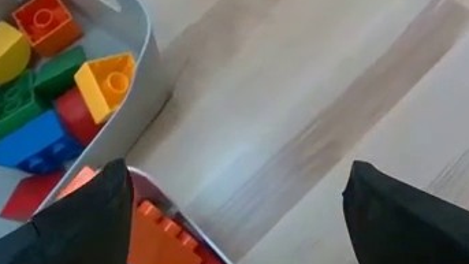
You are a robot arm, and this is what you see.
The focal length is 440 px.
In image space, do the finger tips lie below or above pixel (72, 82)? below
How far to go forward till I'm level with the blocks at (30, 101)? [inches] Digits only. 6.0
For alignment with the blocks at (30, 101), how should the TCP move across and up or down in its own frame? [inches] left: 4.3; down: 1.2
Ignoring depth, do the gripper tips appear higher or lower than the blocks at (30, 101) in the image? lower
